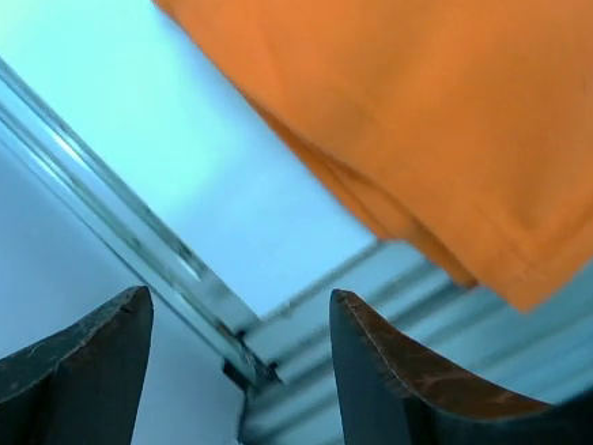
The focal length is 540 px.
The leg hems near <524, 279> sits 24.6 centimetres from the camera.
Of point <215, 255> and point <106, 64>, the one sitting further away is point <215, 255>.
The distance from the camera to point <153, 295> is 31.2 centimetres.
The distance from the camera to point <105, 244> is 30.4 centimetres.
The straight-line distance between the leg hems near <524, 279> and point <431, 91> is 9.4 centimetres.
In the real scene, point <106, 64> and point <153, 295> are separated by 13.5 centimetres, point to point.
